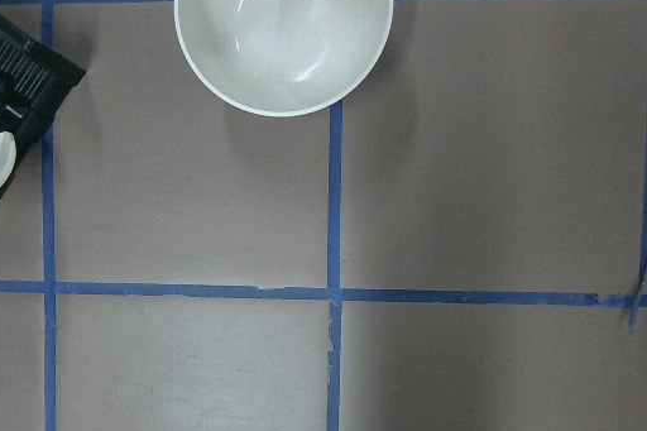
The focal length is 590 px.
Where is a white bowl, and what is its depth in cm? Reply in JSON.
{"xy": [283, 29], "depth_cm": 45.5}
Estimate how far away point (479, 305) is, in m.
0.47
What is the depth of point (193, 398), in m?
0.49
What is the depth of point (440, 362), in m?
0.47
